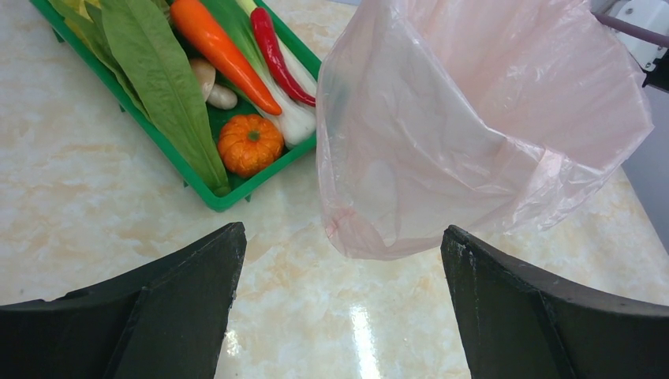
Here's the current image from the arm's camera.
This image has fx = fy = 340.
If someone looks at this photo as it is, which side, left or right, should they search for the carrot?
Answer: Left
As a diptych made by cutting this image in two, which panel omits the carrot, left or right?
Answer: Right
